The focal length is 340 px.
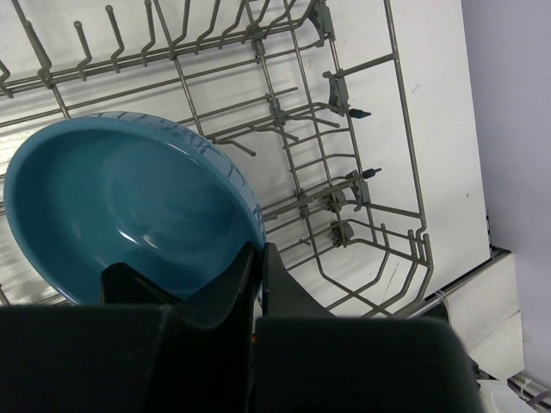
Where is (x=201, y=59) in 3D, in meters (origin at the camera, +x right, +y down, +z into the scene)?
(-0.074, -0.152, 0.343)

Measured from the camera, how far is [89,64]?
297 millimetres

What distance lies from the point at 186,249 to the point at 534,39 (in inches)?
22.77

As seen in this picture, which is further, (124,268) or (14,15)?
(14,15)

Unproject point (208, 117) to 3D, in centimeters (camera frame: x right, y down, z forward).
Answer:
(-6.9, -9.6, 35.5)

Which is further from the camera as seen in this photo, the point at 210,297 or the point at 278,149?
the point at 278,149

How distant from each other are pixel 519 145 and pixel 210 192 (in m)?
0.585

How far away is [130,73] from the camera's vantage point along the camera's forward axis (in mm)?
319

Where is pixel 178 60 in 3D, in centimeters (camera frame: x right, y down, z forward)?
(-9.5, -14.8, 33.4)

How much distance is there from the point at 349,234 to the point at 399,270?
0.135 m

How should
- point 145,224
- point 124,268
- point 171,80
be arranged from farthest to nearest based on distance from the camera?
1. point 171,80
2. point 145,224
3. point 124,268

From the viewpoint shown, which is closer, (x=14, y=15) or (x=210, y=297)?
(x=210, y=297)

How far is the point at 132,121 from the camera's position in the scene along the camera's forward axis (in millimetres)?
122

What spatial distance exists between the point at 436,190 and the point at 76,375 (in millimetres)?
577

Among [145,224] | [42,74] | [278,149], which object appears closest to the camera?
[145,224]

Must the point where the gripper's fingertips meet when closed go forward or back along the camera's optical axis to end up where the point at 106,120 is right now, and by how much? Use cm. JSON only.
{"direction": "back", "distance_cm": 2.7}

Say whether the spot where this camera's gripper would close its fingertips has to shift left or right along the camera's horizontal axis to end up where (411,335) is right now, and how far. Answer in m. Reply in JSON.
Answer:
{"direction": "right", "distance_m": 0.019}

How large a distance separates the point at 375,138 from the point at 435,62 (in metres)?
0.159

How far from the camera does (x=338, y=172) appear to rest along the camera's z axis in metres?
0.443

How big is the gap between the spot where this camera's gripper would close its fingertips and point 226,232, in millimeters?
35

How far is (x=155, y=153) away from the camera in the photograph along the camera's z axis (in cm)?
16.1

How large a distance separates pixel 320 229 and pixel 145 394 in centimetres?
41.6

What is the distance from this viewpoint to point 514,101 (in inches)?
20.83

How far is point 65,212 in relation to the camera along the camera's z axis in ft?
0.548

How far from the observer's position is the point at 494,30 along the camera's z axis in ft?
1.690

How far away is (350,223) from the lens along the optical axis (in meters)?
0.463

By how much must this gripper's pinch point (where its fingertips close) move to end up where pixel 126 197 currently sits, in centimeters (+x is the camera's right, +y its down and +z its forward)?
(-7.2, -2.4, 2.7)
